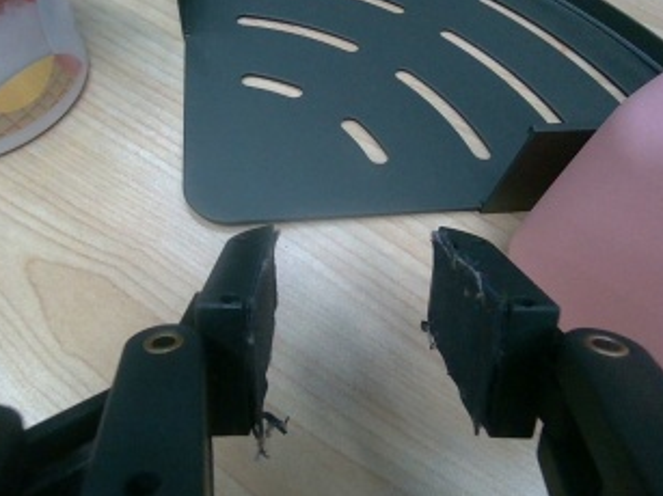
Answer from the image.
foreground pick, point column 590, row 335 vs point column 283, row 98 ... Point column 590, row 335
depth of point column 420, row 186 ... 17.0 cm
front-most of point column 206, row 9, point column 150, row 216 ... Point column 150, row 216
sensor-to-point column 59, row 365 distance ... 12.4 cm
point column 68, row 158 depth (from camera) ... 16.1 cm
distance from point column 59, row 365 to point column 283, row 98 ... 12.4 cm
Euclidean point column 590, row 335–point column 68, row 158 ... 16.5 cm
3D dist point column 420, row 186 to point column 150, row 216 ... 9.4 cm
